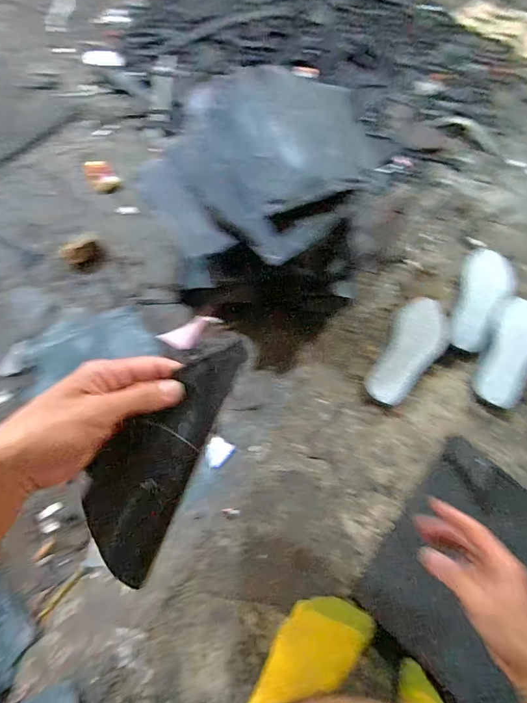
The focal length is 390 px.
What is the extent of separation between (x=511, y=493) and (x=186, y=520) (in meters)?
0.52

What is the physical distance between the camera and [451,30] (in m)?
1.08

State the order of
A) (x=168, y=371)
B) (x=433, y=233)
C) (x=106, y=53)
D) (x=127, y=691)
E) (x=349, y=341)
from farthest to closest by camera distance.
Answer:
1. (x=106, y=53)
2. (x=433, y=233)
3. (x=349, y=341)
4. (x=127, y=691)
5. (x=168, y=371)

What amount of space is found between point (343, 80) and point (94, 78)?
698 mm

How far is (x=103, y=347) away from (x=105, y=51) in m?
0.99

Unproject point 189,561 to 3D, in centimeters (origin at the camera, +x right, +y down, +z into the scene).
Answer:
(-10.8, 31.5, 58.5)

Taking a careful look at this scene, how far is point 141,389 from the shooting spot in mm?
295

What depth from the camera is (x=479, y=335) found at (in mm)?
702

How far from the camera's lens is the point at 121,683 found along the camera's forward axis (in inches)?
20.62

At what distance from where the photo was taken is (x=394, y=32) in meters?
1.08

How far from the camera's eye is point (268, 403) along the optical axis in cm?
69.5

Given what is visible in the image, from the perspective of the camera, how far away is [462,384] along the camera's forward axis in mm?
683

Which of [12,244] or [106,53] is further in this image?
[106,53]

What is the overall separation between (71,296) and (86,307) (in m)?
0.06

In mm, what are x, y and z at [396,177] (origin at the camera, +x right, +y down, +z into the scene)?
(318, -407, 900)

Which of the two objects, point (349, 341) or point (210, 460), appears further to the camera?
point (349, 341)

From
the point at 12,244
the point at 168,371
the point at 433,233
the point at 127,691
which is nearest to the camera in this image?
the point at 168,371

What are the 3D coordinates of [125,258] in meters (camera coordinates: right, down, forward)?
(-0.300, -0.202, 0.892)

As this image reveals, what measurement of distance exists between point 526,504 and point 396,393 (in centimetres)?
26.5

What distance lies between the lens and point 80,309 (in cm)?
85.8

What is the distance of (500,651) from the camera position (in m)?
0.32

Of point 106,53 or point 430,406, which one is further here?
point 106,53

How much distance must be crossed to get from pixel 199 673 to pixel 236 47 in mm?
1362
